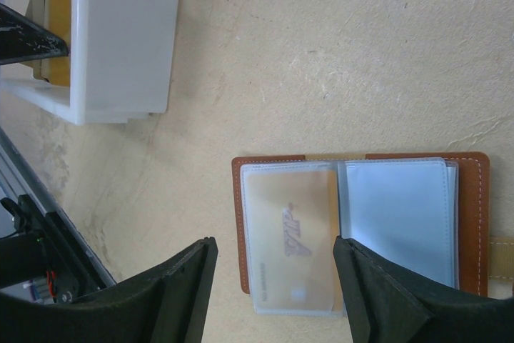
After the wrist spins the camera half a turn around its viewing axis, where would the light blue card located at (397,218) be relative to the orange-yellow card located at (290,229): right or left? left
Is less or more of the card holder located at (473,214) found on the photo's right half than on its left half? more
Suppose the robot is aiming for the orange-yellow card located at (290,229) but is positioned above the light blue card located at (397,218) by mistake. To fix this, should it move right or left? left
